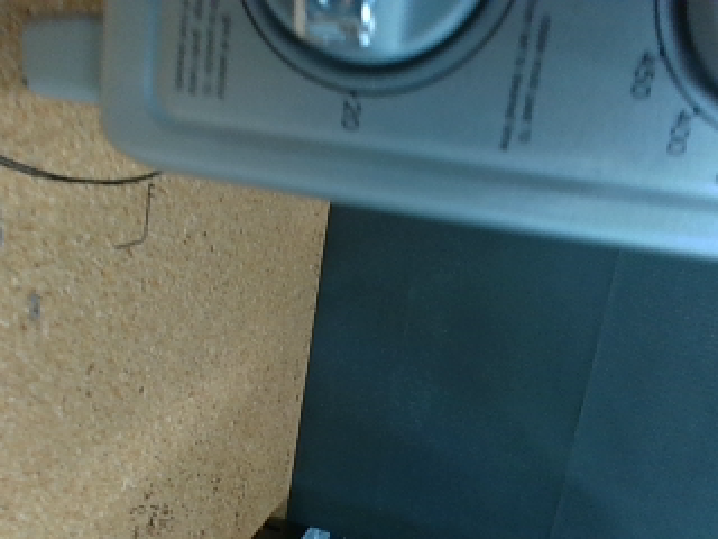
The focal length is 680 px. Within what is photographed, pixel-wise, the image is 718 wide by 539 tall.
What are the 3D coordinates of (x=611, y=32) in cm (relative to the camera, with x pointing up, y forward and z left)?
(3.3, 9.6, -3.4)

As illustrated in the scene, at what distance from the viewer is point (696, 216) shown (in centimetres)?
10.0

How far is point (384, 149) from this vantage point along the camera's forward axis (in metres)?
0.10

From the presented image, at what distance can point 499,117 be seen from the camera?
100 mm

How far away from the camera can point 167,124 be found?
0.11 meters

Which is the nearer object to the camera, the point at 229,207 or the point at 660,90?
the point at 660,90

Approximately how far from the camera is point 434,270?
1.523 ft

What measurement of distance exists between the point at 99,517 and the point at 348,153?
232 millimetres

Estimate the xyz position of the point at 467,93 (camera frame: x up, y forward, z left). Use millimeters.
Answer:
(25, 100, -14)

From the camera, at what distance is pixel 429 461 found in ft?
1.61

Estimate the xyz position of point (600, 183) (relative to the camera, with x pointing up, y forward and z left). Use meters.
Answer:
(0.012, 0.100, -0.033)

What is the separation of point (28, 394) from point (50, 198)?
63mm

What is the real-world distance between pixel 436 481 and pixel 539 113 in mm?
433

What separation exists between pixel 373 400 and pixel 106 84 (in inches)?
15.93

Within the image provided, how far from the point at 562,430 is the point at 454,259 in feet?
0.44

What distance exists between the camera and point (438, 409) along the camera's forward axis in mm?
481

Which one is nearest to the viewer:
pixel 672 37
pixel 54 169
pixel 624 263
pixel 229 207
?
pixel 672 37

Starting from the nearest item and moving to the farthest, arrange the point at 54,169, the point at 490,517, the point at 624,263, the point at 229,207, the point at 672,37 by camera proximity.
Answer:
the point at 672,37, the point at 54,169, the point at 229,207, the point at 624,263, the point at 490,517

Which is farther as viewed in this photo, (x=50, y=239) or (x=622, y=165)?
(x=50, y=239)

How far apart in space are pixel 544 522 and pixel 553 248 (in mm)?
193

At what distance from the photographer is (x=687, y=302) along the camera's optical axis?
423 mm

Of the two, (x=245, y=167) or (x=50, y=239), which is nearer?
(x=245, y=167)

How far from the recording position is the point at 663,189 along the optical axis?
3.92 inches
